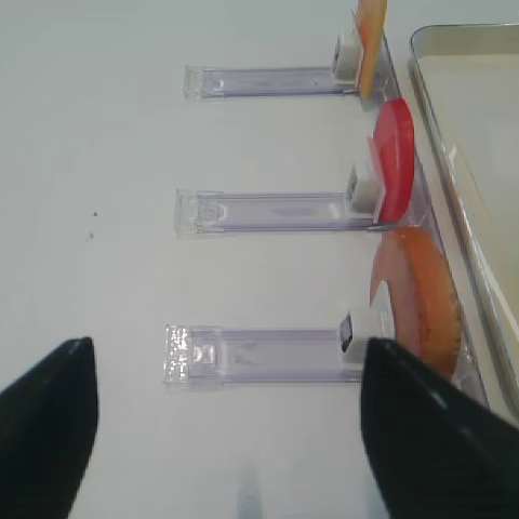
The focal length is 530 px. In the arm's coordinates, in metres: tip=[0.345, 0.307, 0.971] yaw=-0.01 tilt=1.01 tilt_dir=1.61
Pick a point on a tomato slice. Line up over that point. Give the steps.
Tomato slice: pixel (395, 162)
Going straight down, the gripper lands at: (250, 501)
Offset right in the picture ≈ 0.093 m
Offset up in the picture ≈ 0.172 m
Picture right, in the arm's axes = (cos(yaw), sin(yaw)) = (cos(-0.01), sin(-0.01)) = (1.000, -0.010)
Picture up, in the arm's axes = (-sin(yaw), cos(yaw)) = (0.010, 1.000)
Move = offset right × picture right + offset up × picture up = 0.093 × (1.000, -0.010) + 0.172 × (0.010, 1.000) = (0.095, 0.171) m
Goal = tip + move = (0.345, 0.307) + (0.095, 0.171) = (0.440, 0.478) m
Distance to move = √(0.095² + 0.171²) = 0.196 m
Lined up already (within 0.02 m)? 0.196 ≥ 0.02, so no
